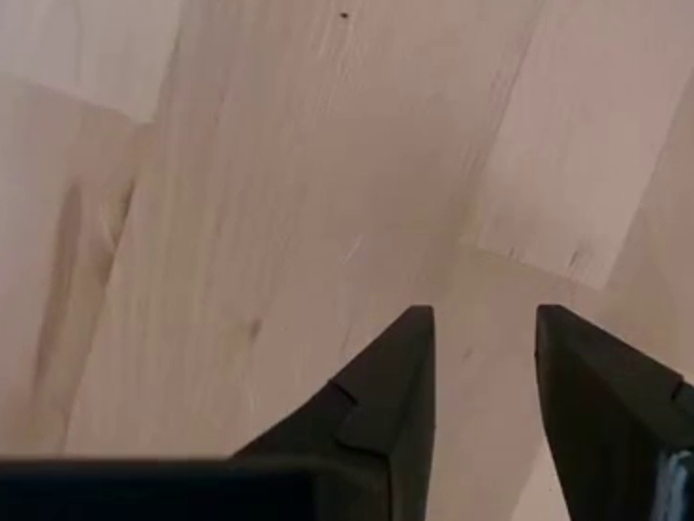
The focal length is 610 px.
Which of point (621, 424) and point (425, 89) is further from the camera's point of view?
point (425, 89)

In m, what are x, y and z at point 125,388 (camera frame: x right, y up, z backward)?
(-0.067, -0.039, -0.197)

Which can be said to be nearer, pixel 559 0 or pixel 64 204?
pixel 559 0

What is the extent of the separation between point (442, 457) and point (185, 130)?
0.410 feet

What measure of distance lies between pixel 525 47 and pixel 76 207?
0.454 feet

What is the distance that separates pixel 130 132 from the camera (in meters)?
0.183

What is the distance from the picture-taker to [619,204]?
6.69 inches

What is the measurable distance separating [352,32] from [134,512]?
0.156 metres

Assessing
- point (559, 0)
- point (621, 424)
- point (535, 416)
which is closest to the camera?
point (621, 424)

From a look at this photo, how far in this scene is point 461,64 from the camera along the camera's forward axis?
0.169m

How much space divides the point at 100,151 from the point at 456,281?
0.361ft

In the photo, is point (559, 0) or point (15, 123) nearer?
point (559, 0)

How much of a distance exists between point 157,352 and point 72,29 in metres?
0.096

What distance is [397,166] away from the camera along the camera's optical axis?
0.176 m

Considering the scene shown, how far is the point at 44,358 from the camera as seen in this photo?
19.9cm

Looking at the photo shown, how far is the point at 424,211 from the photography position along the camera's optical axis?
17.7 cm

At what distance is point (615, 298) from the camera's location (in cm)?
17.5

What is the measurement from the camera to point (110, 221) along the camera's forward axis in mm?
189

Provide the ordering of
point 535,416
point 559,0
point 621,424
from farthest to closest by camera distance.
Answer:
point 535,416 → point 559,0 → point 621,424

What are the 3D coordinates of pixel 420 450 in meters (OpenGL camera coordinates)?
(0.010, -0.026, -0.084)

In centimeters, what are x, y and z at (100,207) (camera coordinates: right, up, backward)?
(-7.1, 1.6, -18.8)

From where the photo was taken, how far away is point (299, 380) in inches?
7.50
